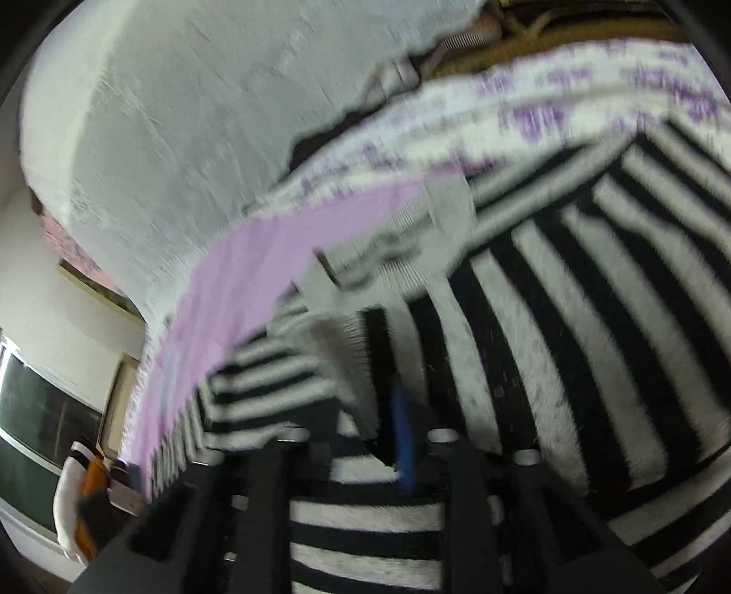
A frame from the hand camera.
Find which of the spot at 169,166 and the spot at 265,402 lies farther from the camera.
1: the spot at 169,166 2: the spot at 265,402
1: the spot at 169,166

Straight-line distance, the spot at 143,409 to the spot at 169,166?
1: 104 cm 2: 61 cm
2: 61 cm

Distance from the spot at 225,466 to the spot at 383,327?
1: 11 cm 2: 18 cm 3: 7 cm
1: 11 cm

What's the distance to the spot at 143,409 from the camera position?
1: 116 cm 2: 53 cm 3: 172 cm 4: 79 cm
2: 53 cm

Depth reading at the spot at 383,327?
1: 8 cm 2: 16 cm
2: 16 cm

